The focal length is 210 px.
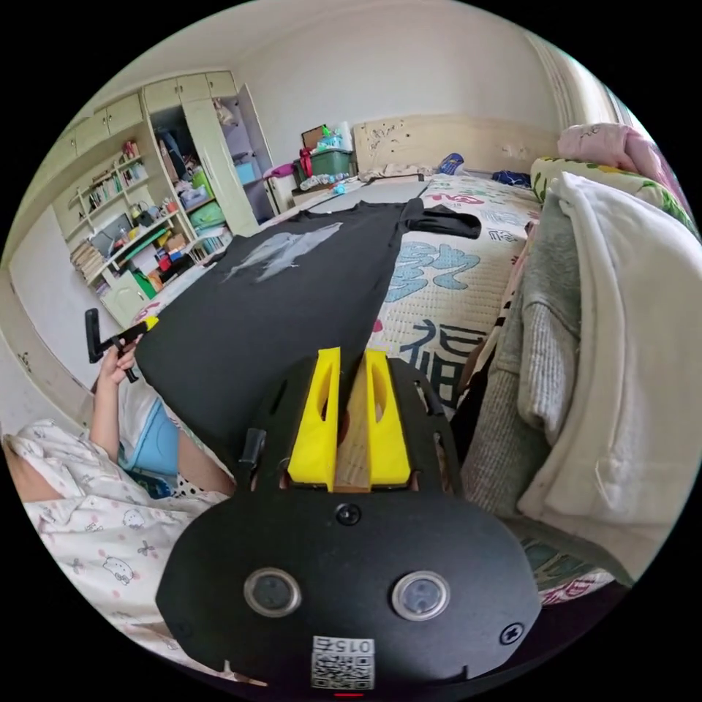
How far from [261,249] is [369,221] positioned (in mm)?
378

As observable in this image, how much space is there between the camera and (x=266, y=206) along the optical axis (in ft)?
11.234

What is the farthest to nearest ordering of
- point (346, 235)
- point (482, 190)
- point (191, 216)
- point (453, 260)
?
point (191, 216) → point (482, 190) → point (346, 235) → point (453, 260)

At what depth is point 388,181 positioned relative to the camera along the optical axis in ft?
5.327

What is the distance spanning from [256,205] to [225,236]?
3.273ft

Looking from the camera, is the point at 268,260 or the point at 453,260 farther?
the point at 268,260

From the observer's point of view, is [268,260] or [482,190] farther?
[482,190]

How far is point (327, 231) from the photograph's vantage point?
1.922ft

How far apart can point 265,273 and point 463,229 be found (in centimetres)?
55.3

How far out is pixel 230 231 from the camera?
3004 millimetres

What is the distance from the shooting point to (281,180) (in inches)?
98.56

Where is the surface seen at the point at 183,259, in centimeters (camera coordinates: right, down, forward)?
(-266.7, -155.4, 251.9)

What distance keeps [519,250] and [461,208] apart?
429 millimetres

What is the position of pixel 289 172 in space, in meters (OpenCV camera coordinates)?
(-0.922, -2.934, 2.472)

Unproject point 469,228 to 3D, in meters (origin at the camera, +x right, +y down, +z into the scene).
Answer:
(0.359, -0.370, 0.473)

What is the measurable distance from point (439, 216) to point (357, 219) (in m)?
0.280

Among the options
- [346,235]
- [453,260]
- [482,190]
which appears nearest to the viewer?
[453,260]

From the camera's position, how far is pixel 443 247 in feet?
1.379

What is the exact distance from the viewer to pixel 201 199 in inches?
91.47

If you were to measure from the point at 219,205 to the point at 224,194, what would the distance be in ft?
0.726

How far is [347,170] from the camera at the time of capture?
2.383 m

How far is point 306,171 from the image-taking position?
234.6cm
